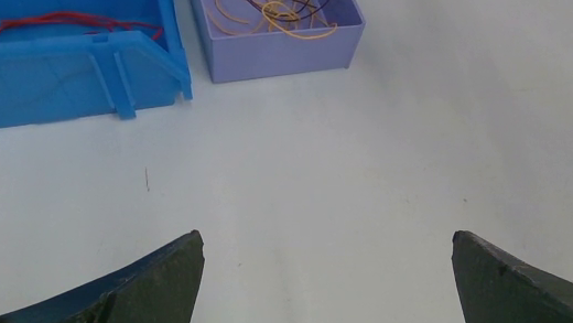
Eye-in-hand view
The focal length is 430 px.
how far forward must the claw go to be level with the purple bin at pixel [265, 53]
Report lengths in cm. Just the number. 32.2
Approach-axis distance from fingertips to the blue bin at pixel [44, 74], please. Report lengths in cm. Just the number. 21.9
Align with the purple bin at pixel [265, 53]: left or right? left
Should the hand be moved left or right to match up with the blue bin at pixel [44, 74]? left
